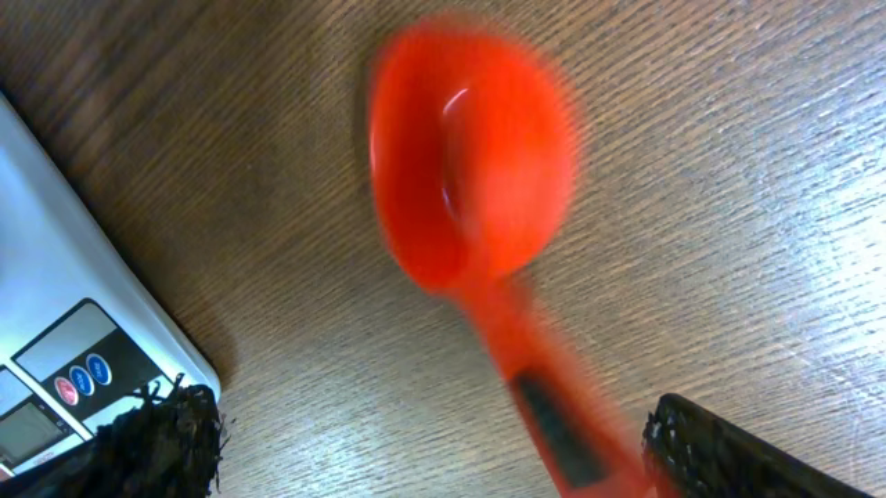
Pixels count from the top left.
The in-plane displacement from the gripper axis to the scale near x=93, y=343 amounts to 13.6 cm left and 3.6 cm down.
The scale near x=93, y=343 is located 15.8 cm from the end effector's fingertips.
